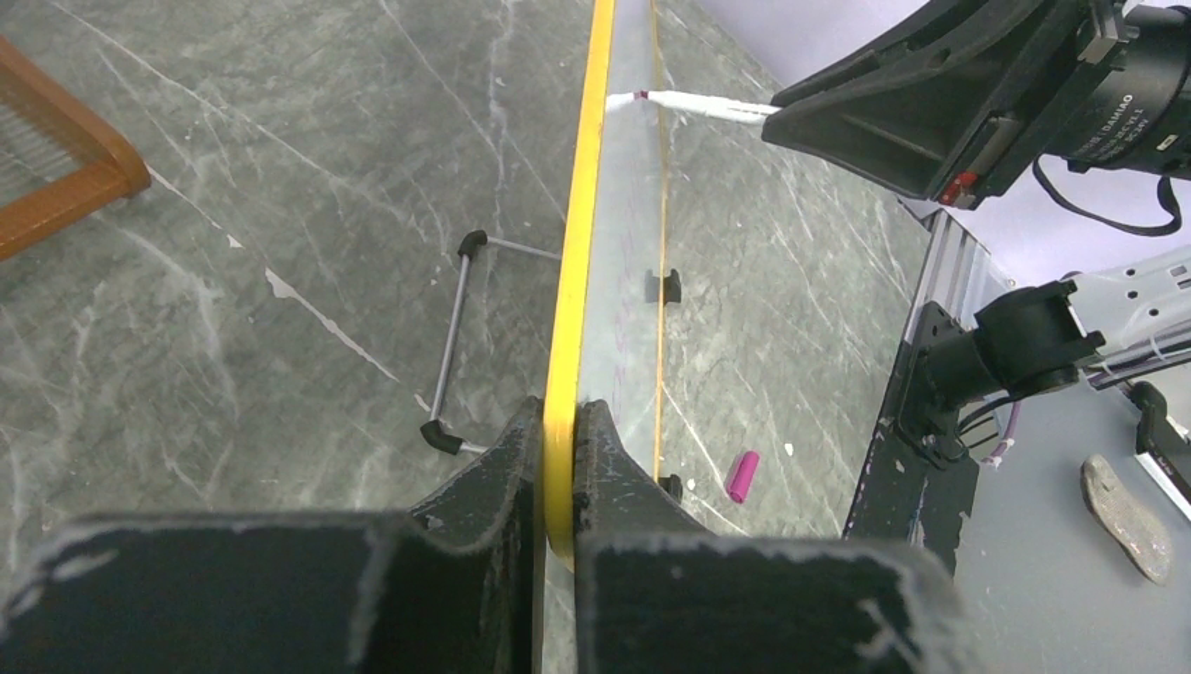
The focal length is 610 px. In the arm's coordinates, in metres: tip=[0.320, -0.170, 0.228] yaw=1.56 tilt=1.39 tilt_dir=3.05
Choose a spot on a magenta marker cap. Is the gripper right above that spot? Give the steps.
Magenta marker cap: at (746, 466)
Where the gripper would land: (569, 412)
Gap right in the picture ≈ 0.242 m
Gap up in the picture ≈ 0.078 m (measured in the arm's xy plane; from this camera angle, the point appears below the landing spot)
Picture right, in the arm's axes = (cos(yaw), sin(yaw)) = (cos(1.56), sin(1.56)) = (0.011, 1.000)
Picture up, in the arm's axes = (-sin(yaw), cos(yaw)) = (-1.000, 0.011)
Move = gap right · picture right + gap up · picture up = 0.242 · (0.011, 1.000) + 0.078 · (-1.000, 0.011) = (-0.075, 0.243) m
Target = tip + move = (0.320, -0.170) + (-0.075, 0.243) = (0.245, 0.073) m
Length of the move = √((-0.075)² + 0.243²) = 0.254 m
Lined up (within 0.02 m)? 0.254 ≥ 0.02, so no
